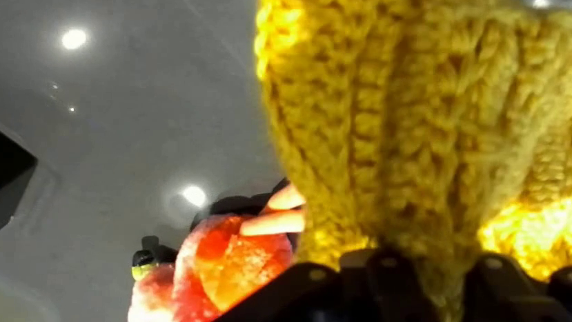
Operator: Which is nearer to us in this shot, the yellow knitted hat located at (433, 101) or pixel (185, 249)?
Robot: It's the yellow knitted hat located at (433, 101).
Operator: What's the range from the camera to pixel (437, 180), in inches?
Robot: 5.1 in.
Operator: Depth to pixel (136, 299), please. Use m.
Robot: It's 0.443 m away.
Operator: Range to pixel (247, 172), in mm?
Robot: It's about 398 mm away.
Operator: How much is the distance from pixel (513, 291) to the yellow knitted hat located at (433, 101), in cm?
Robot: Looks like 5.1 cm.
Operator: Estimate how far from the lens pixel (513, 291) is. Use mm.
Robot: Estimated at 109 mm.
